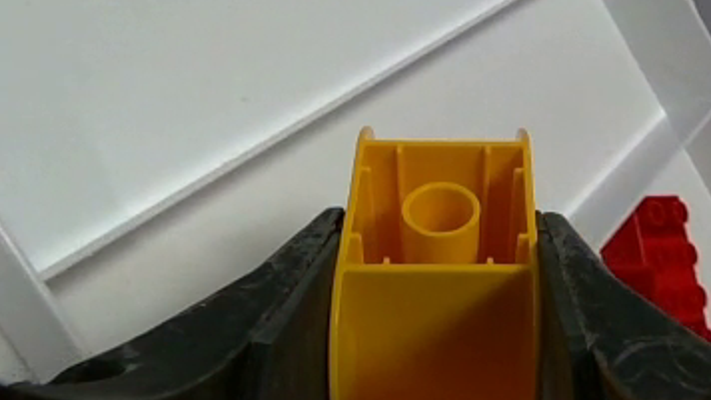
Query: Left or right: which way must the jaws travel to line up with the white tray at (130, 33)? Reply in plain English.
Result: The white tray at (130, 33) lies to the gripper's left.
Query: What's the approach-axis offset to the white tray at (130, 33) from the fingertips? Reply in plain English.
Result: Only counting the approach direction, the white tray at (130, 33) is forward of the fingertip plane by 63 millimetres.
